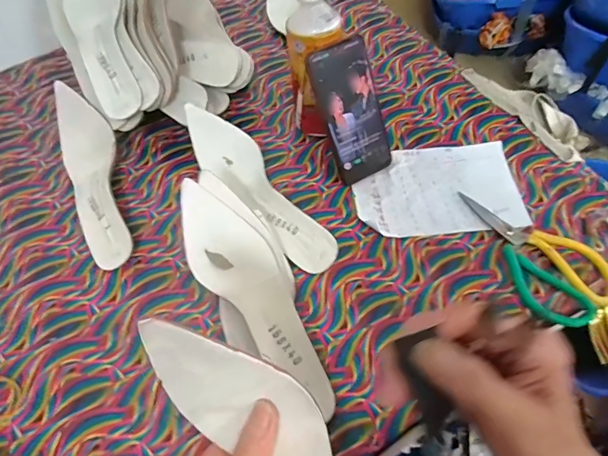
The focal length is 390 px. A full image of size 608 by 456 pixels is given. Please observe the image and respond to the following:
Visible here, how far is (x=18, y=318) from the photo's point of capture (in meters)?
0.435

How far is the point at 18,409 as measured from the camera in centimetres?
38.7

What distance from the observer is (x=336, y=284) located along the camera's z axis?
1.459ft

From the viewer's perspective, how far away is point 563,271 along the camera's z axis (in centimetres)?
44.2

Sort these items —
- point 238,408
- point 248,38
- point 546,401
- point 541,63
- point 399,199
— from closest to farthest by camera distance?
1. point 546,401
2. point 238,408
3. point 399,199
4. point 248,38
5. point 541,63

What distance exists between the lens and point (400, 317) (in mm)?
424

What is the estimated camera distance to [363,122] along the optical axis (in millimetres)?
482

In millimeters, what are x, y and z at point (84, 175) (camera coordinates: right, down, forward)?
(-280, -67, 500)

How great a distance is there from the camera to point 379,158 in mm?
508

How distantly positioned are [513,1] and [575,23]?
0.252 m

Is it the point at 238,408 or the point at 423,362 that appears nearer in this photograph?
the point at 423,362

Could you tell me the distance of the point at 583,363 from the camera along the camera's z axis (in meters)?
0.983

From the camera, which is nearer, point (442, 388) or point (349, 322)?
point (442, 388)

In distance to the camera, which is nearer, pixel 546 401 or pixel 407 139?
pixel 546 401

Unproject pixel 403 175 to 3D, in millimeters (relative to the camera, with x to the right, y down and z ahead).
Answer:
(130, -68, 513)

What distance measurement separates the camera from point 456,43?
1596mm

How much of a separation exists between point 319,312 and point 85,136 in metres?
0.374

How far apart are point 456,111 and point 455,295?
28.9cm

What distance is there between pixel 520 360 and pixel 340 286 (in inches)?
10.22

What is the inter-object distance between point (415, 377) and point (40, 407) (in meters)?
0.382

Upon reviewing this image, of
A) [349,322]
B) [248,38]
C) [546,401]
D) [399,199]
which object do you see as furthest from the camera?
[248,38]

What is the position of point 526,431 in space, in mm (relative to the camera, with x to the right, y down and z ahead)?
(110, 101, 194)

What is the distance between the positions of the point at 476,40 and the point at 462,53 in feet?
0.215
